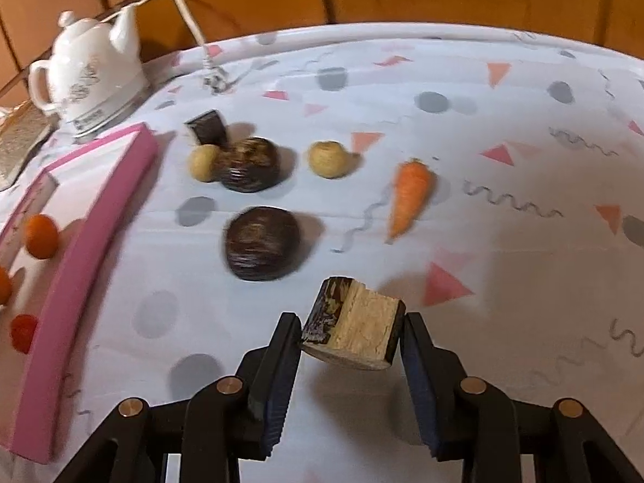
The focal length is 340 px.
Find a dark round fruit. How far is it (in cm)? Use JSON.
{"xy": [261, 240], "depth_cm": 16.7}
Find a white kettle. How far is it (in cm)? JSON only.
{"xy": [97, 77], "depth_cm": 32.0}
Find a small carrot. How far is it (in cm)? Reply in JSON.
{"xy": [413, 184], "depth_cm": 19.8}
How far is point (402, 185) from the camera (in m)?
0.20
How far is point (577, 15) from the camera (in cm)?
31.1
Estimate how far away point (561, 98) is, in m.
0.27
